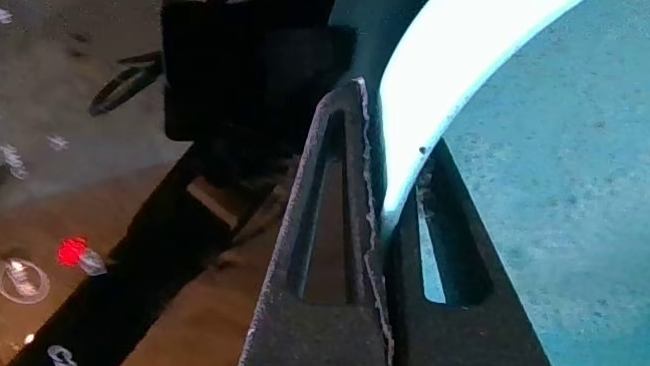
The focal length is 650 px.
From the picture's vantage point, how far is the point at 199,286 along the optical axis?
19.2 cm

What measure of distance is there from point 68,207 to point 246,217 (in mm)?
49

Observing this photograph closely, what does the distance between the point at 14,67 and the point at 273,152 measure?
0.233 feet

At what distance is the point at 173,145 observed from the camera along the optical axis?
17.5 centimetres

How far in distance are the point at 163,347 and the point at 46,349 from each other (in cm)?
3.5

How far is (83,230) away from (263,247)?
0.167ft

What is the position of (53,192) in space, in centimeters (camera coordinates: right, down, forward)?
(-7.5, 0.2, 17.7)

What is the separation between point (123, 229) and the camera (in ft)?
0.602

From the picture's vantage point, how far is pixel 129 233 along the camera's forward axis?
184mm

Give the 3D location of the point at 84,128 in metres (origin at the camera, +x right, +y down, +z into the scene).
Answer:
(-0.064, -0.015, 0.171)

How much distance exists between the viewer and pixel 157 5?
16.1cm

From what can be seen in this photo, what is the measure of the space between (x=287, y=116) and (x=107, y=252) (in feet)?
0.213

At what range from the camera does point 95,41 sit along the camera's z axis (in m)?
0.163

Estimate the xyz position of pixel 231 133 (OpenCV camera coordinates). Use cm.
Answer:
(-2.6, -1.4, 17.5)

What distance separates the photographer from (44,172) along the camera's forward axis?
17.5 centimetres

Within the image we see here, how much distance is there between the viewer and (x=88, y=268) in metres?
0.187

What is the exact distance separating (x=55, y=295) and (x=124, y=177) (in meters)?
0.043

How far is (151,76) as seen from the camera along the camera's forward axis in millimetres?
168
